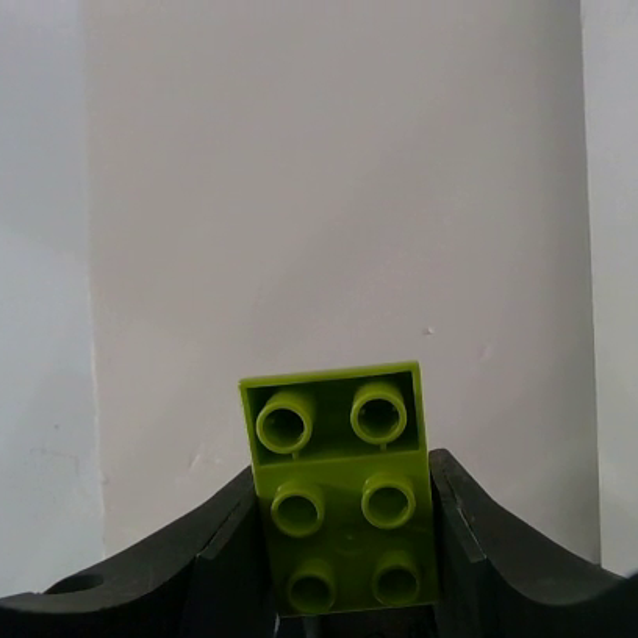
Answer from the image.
**Question:** Exceeds 5 cm in width: the lime yellow-green studded plastic brick?
A. Yes B. No
**Answer:** B. No

**Question:** What's the physical length of the lime yellow-green studded plastic brick?
A. 5 cm B. 9 cm
**Answer:** A. 5 cm

**Question:** Work out how far the lime yellow-green studded plastic brick is from the camera's viewpoint.
A. 12 cm B. 19 cm
**Answer:** A. 12 cm

